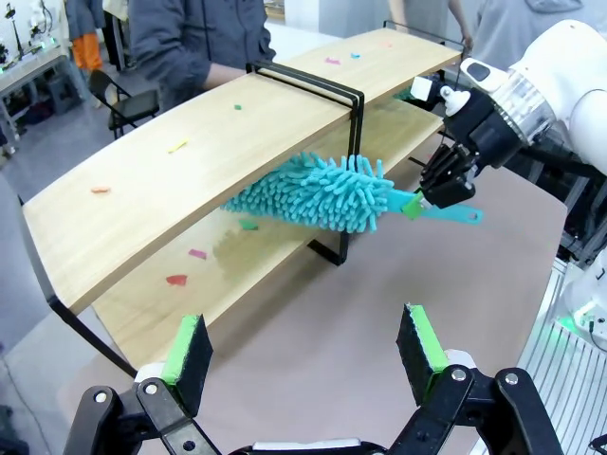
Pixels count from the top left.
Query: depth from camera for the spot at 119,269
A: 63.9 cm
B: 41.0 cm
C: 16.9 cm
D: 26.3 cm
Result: D
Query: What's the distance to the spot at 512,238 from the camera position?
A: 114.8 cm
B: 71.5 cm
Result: B
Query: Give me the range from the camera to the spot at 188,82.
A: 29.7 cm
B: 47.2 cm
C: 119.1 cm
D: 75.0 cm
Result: D
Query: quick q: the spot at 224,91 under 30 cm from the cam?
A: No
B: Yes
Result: A
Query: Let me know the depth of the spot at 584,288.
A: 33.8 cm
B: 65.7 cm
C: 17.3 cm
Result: B
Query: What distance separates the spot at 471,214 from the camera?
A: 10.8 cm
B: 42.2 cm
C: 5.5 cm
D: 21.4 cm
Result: B
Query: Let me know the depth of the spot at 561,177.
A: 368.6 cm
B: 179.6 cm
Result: B
